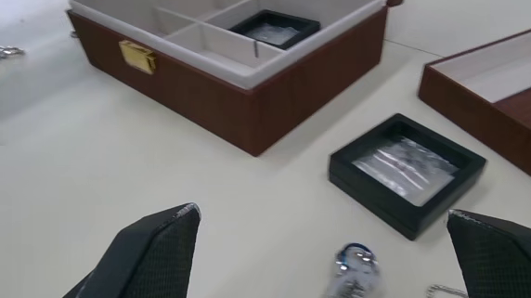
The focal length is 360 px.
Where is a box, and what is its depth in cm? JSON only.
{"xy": [244, 88], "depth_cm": 22.0}
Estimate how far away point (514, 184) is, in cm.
22.8
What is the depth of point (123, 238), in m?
0.073
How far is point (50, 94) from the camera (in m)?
0.312
